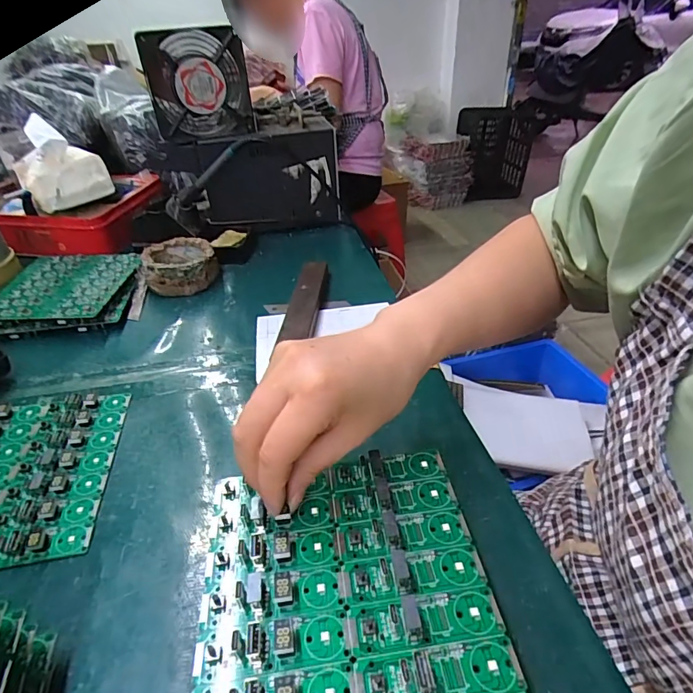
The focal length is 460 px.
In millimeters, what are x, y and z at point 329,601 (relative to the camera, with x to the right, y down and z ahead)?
(-8, 121, 217)

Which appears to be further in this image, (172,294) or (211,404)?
(172,294)

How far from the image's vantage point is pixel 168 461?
343 mm

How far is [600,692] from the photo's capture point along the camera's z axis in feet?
0.719

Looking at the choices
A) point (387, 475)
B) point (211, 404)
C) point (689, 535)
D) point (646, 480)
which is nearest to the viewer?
point (689, 535)

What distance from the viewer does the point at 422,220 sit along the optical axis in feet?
8.394

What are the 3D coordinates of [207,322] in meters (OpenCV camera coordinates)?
(-0.149, -0.026, 0.491)

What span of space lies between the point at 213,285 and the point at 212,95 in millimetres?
229

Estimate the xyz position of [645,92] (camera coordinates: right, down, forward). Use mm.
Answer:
(159, -135, 243)

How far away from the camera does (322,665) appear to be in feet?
0.644

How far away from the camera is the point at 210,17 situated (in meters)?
1.976

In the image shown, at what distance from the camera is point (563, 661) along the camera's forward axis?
9.06 inches

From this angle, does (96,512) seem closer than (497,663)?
No

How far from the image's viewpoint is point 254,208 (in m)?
0.640

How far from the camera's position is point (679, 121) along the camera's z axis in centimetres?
17.9

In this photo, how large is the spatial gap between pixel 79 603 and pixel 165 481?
8.7cm

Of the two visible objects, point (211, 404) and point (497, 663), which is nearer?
point (497, 663)

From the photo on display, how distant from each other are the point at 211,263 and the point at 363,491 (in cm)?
37.1

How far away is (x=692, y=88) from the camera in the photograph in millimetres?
174

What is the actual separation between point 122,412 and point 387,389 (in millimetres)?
253

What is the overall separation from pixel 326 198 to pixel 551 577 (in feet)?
1.808

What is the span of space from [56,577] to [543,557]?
0.960ft

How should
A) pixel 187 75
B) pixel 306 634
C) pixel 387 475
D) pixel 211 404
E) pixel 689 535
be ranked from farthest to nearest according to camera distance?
1. pixel 187 75
2. pixel 211 404
3. pixel 387 475
4. pixel 306 634
5. pixel 689 535
